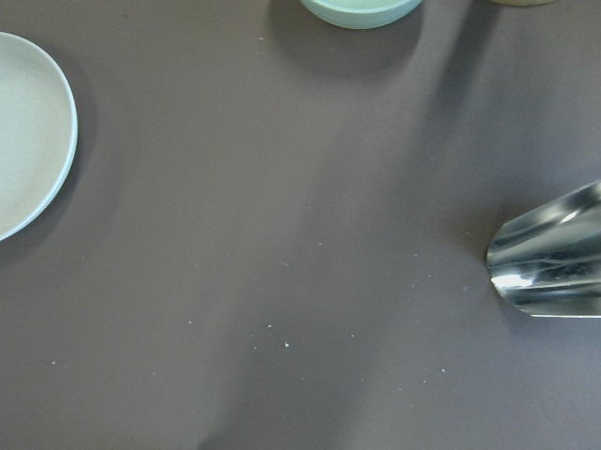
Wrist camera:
dist the point at (71, 84) to the point at (536, 152) in cm? Return JSON. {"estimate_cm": 40.3}
Range to the point at (7, 143) in cm? Return JSON. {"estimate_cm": 39.0}
How far does the camera sit from the point at (158, 82) in cm? Return JSON. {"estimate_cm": 38.4}
how far away is the point at (551, 412) from the camera in this shot
Use cm. Return JSON. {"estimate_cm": 30.9}
What's the distance to the point at (93, 412) from the camera position in cm? Return JSON. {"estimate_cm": 34.3}
The point at (71, 84) or the point at (536, 152): which one is farther away from the camera? Return JSON. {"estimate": "point at (71, 84)"}
How much distance separates the camera from the point at (7, 146) in cm? Return JSON. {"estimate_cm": 38.9}
